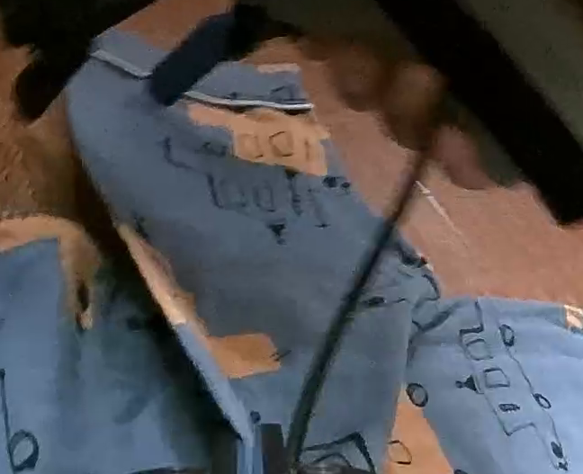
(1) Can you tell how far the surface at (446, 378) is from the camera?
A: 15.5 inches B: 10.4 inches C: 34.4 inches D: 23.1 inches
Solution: B: 10.4 inches
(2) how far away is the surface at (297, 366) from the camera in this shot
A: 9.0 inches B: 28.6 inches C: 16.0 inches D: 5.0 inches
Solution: A: 9.0 inches
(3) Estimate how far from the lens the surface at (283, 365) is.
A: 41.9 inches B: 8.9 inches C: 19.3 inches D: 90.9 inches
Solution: B: 8.9 inches
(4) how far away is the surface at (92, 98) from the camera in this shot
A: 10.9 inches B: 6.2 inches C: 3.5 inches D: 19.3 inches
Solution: A: 10.9 inches
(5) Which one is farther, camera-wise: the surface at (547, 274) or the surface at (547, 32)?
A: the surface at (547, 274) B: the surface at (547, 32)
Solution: A: the surface at (547, 274)
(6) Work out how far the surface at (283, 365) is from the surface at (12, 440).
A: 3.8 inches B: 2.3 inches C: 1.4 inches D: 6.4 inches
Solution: A: 3.8 inches
